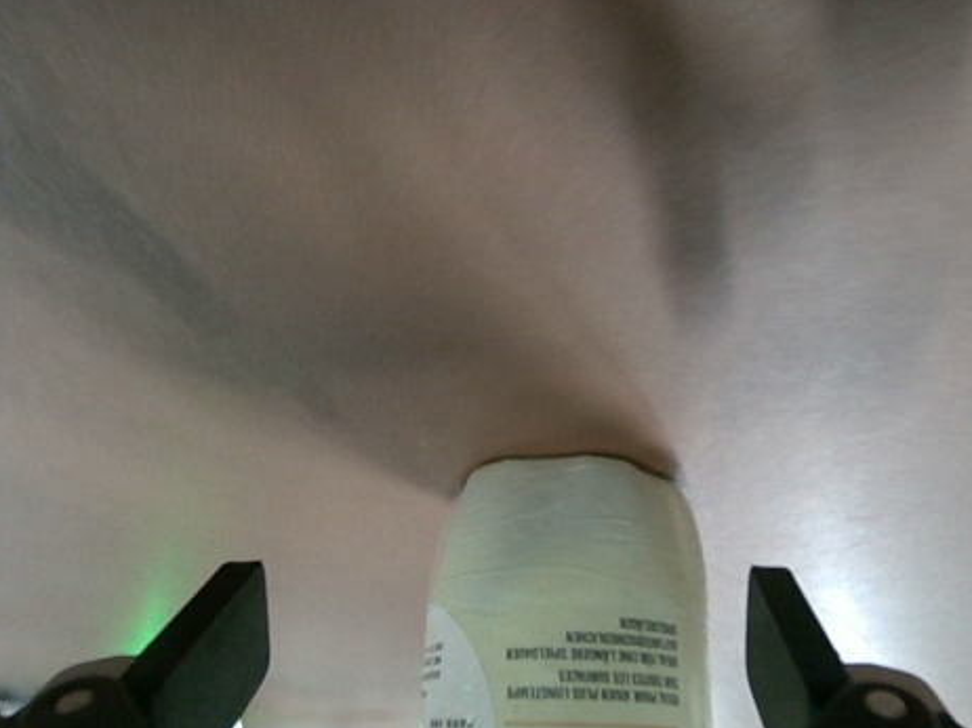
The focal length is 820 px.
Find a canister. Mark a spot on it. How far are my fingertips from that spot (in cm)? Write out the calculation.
Where the fingertips would meet: pixel (506, 612), depth ≈ 16.4 cm
Canister: pixel (567, 634), depth ≈ 19.0 cm
Forward = object depth - fingertip depth = 19.0 - 16.4 = 2.6 cm
Right of the fingertips ≈ 1.2 cm
Down from the fingertips ≈ 1.5 cm
Distance = √(forward² + right² + down²) = √(2.6² + 1.2² + 1.5²) = 3.2 cm
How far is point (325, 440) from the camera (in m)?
0.211
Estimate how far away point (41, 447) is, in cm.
22.0
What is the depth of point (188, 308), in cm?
15.6
